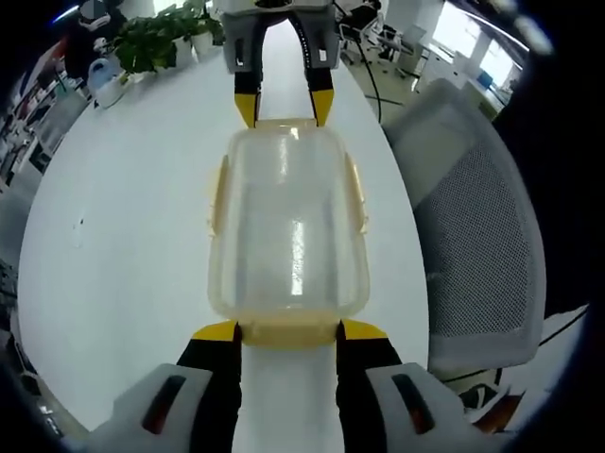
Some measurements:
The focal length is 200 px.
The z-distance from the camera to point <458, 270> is 205 millimeters.
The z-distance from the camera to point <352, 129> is 322 millimeters.
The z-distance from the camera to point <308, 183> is 214 millimeters.
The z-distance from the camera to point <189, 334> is 185 millimeters.
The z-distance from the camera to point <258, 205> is 204 millimeters.
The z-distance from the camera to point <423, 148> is 284 millimeters.
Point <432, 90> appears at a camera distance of 228 millimeters.
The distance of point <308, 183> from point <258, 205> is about 59 millimeters.
